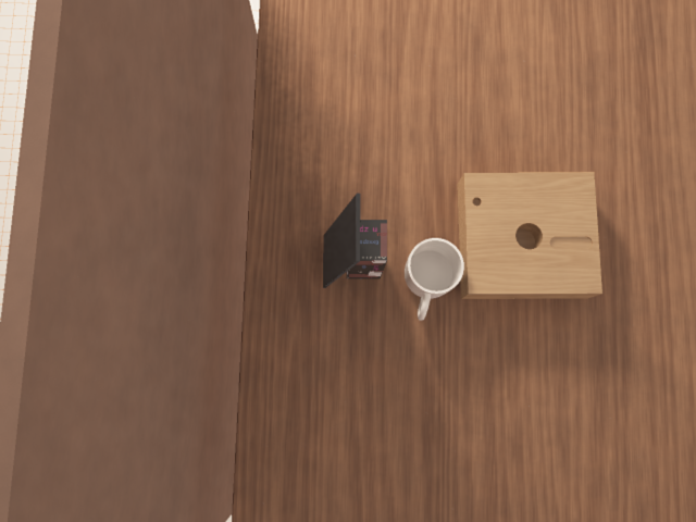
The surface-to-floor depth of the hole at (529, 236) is 42mm.
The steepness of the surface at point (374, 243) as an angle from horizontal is 0°.
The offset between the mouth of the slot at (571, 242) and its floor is 4mm.
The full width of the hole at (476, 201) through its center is 14mm.
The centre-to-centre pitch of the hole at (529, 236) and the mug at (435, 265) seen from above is 153mm.
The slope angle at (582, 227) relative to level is 0°.
